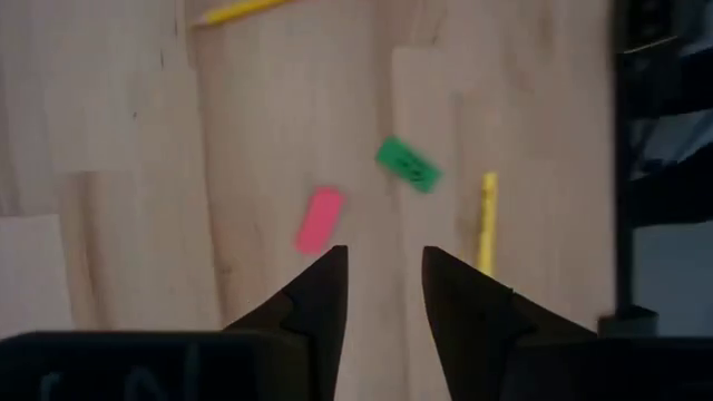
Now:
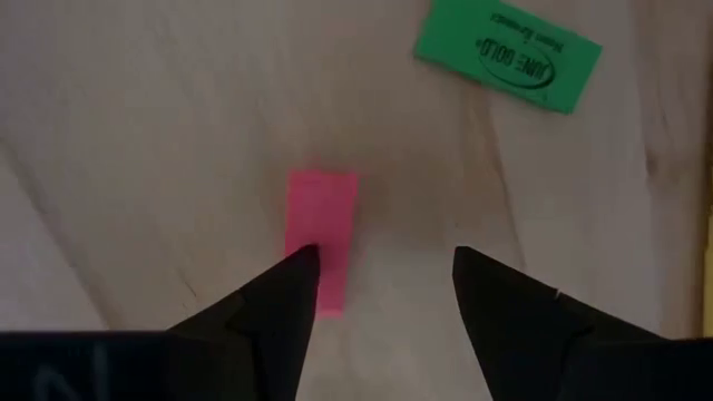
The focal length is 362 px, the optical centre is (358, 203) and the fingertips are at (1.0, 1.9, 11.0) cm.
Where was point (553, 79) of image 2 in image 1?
[423, 179]
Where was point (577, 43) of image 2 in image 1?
[432, 168]
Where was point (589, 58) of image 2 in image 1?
[437, 173]
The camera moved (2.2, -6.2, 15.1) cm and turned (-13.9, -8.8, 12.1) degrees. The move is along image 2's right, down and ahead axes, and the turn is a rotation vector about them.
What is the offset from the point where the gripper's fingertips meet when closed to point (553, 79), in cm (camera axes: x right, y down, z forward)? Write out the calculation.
Same point in image 1: (423, 179)
Lens distortion: small
Corrected for the turn = (423, 179) rotated by (13.9, 8.8, -12.1) degrees = (470, 64)
Shift in x = 470 - 553 = -83 px
Pixels from centre = 470 - 358 = 112 px
Depth = (focal length * move right - pixels from centre * move ahead) / shift = (362 * 2.2 - 112 * 15.1) / (-83) = (796.4 - 1691.2) / (-83) = -894.8 / (-83) = 10.8 cm
Right of the camera = (x - centre x) * depth / focal length = (553 - 358) * 10.8 / 362 = 5.8 cm
Down from the camera = (y - centre y) * depth / focal length = (79 - 203) * 10.8 / 362 = -3.7 cm
From the fingertips = (right, down, depth) - fingertips = (5.8, -3.7, 10.8) - (1.0, 1.9, 11.0) = (4.8, -5.6, -0.2) cm
If I closed now, would that point be between the fingertips? no
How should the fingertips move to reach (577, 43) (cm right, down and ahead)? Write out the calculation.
Same point in image 1: (432, 168)
Lens distortion: small
Corrected for the turn = (432, 168) rotated by (13.9, 8.8, -12.1) degrees = (479, 49)
Shift in x = 479 - 577 = -98 px
Pixels from centre = 479 - 358 = 121 px
Depth = (focal length * move right - pixels from centre * move ahead) / shift = (362 * 2.2 - 121 * 15.1) / (-98) = (796.4 - 1827.1) / (-98) = -1030.7 / (-98) = 10.5 cm
Right of the camera = (x - centre x) * depth / focal length = (577 - 358) * 10.5 / 362 = 6.4 cm
Down from the camera = (y - centre y) * depth / focal length = (43 - 203) * 10.5 / 362 = -4.6 cm
From the fingertips = (right, down, depth) - fingertips = (6.4, -4.6, 10.5) - (1.0, 1.9, 11.0) = (5.4, -6.5, -0.5) cm
If I closed now, would that point be between the fingertips? no
